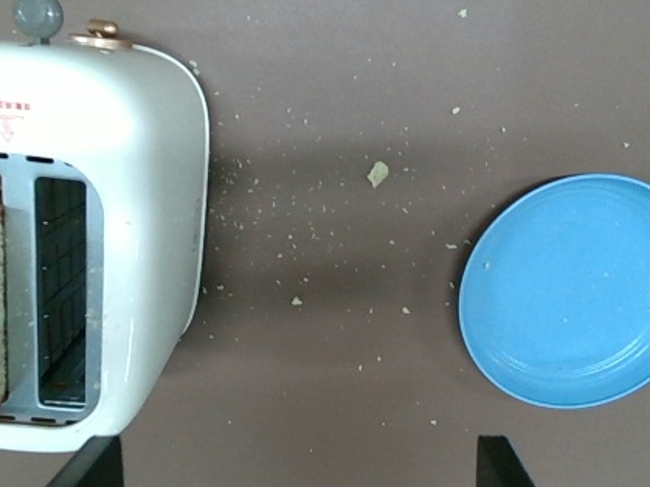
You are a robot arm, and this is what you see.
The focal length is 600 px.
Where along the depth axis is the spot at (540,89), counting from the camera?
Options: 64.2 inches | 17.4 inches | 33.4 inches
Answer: 17.4 inches
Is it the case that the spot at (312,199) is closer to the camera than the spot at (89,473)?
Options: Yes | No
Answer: No
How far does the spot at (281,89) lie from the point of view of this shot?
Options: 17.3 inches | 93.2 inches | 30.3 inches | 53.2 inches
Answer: 17.3 inches
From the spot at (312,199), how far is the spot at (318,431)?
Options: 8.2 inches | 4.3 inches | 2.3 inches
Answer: 8.2 inches
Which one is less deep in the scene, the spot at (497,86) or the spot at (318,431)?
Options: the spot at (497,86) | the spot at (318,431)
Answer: the spot at (497,86)
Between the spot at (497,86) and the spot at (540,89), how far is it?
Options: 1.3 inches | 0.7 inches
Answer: 1.3 inches
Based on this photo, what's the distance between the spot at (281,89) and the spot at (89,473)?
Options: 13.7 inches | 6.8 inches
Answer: 13.7 inches
